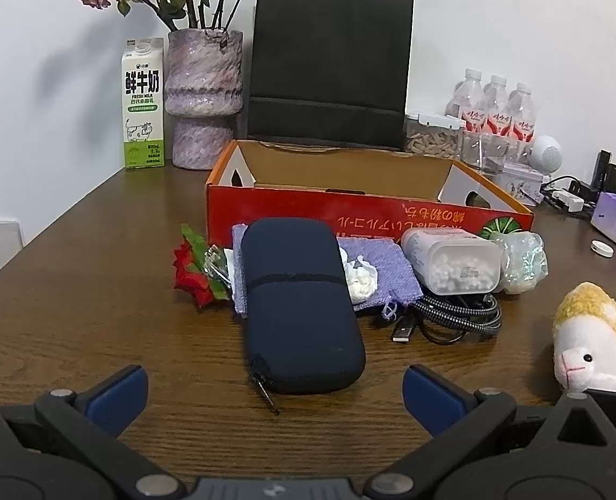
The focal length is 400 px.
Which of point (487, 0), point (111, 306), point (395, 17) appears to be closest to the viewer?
point (111, 306)

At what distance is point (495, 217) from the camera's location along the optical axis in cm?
37.3

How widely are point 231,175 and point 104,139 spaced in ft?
1.543

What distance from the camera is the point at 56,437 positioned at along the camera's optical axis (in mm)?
69

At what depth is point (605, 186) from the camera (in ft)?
2.521

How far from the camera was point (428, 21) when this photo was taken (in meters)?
0.667

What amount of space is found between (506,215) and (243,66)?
52.4cm

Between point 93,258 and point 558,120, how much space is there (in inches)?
36.64

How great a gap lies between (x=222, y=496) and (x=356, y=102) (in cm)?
64.8

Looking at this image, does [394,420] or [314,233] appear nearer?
[394,420]

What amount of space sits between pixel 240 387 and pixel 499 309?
220 mm

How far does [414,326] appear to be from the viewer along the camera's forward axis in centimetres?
29.6

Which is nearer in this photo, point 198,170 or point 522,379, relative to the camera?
point 522,379

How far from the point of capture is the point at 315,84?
618 millimetres

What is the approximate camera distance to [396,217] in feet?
1.199

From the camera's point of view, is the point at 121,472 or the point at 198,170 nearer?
the point at 121,472

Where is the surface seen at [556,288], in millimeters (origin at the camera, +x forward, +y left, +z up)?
(389, -282, -40)

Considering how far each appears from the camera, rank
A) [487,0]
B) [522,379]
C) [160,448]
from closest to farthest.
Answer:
[160,448]
[522,379]
[487,0]

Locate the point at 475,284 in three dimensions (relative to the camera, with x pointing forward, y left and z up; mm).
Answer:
(299, -134, -26)

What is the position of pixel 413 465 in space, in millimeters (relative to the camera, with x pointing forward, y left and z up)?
(65, -20, -40)

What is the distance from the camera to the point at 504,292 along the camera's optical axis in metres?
0.372

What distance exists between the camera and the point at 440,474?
0.062 m

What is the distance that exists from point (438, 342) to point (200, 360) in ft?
0.570
